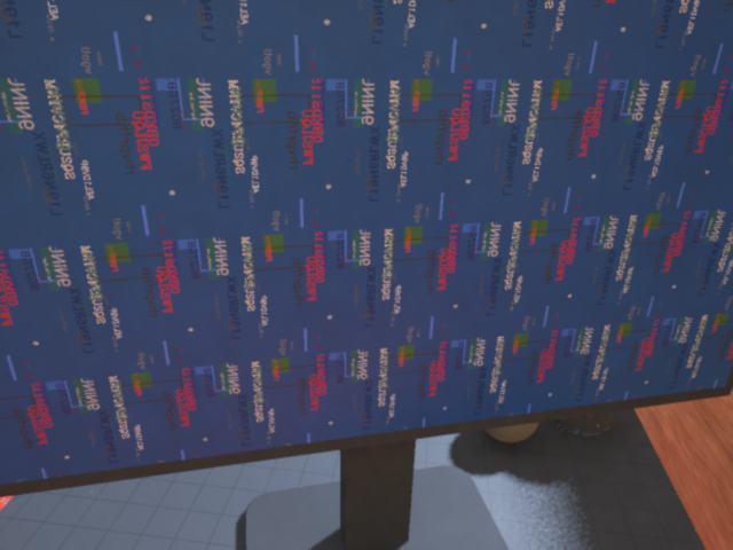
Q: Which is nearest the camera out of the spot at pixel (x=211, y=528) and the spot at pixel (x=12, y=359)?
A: spot at pixel (x=12, y=359)
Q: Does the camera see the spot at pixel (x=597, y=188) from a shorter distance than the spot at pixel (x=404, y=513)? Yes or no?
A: Yes
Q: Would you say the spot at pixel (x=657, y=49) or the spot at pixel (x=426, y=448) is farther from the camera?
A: spot at pixel (x=426, y=448)
